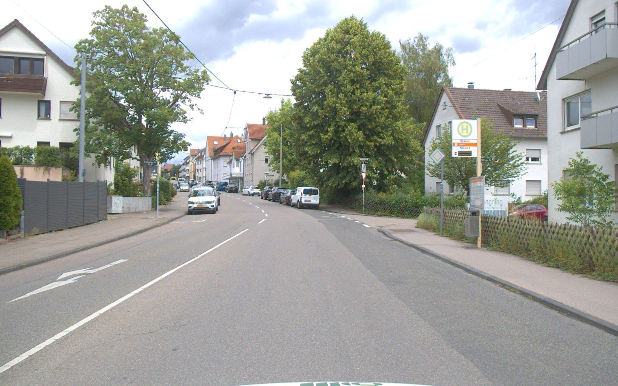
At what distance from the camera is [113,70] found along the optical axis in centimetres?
3205

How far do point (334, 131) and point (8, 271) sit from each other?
3279 cm

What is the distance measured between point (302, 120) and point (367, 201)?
9.76 meters

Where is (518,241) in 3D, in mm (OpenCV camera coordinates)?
(5095, 1231, 12942)

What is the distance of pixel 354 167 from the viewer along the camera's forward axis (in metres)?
42.8

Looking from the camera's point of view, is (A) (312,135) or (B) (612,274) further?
(A) (312,135)

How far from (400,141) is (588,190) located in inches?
1072

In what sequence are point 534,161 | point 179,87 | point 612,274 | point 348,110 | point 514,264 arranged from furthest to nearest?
point 534,161 → point 348,110 → point 179,87 → point 514,264 → point 612,274

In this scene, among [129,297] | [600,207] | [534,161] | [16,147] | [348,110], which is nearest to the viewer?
[129,297]

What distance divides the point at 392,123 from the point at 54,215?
33350 mm

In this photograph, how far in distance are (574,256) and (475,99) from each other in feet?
141

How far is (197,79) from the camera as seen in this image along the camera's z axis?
34.2 meters

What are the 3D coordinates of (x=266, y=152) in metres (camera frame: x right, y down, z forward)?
(-7.13, -5.34, 78.82)

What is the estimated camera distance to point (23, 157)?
31.3 m

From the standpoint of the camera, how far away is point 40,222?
61.5 feet

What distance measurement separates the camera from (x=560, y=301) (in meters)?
7.24

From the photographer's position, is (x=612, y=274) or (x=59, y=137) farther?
(x=59, y=137)

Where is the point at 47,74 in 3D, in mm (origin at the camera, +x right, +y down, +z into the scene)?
(-18253, -7534, 35621)

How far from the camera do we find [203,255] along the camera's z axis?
42.3 feet

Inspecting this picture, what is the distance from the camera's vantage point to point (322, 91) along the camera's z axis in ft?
144

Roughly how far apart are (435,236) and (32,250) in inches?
487

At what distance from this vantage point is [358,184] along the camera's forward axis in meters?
42.5
